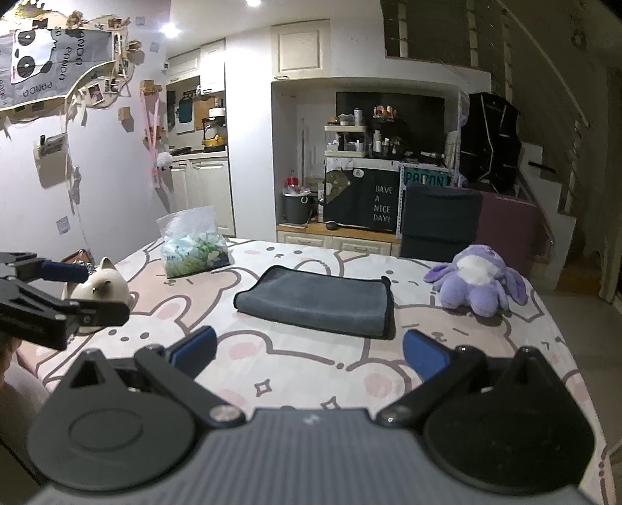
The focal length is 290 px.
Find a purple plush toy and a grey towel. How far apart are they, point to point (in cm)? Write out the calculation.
Purple plush toy: pixel (474, 281), depth ≈ 53.6 cm
Grey towel: pixel (357, 307), depth ≈ 56.2 cm
Gap across the image ≈ 25.4 cm
Depth gap = 56.2 - 53.6 = 2.6 cm
Straight-line distance = √(gap across the image² + depth gap²) = √(25.4² + 2.6²) = 25.5 cm
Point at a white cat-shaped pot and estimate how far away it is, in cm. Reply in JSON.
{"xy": [107, 284], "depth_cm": 50.6}
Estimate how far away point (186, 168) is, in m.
2.581
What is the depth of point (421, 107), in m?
2.094
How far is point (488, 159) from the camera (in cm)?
170.1
